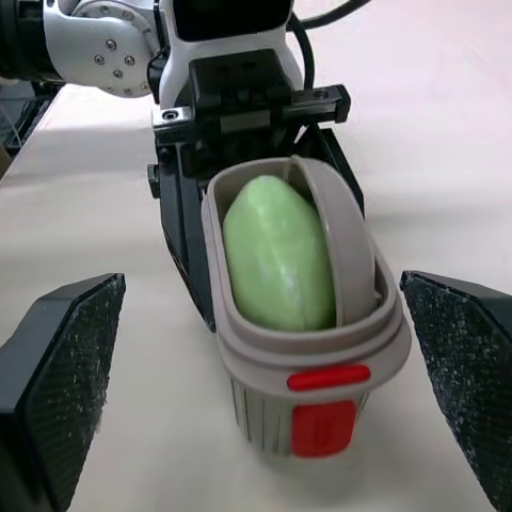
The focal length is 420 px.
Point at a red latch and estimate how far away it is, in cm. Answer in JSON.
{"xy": [328, 379], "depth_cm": 9.0}
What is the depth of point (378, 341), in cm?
9.2
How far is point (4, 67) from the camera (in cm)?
24.5
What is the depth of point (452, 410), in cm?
8.1
